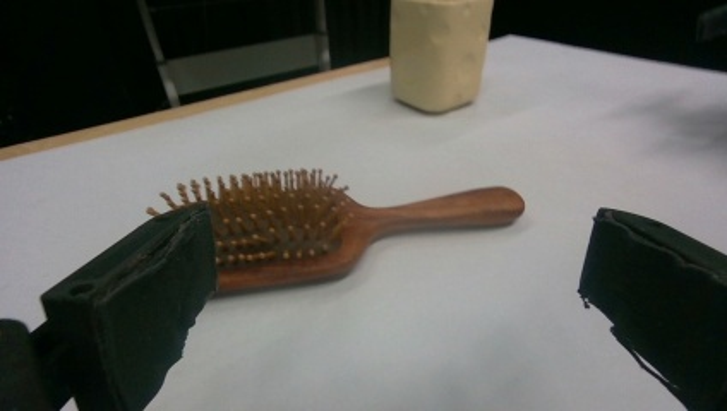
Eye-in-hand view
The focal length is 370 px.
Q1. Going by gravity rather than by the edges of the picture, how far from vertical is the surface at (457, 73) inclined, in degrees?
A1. 2°

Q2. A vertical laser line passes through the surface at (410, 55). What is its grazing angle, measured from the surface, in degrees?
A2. 2°

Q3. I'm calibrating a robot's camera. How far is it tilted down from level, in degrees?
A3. 36°

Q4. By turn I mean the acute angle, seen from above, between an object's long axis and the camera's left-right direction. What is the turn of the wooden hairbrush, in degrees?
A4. 18°

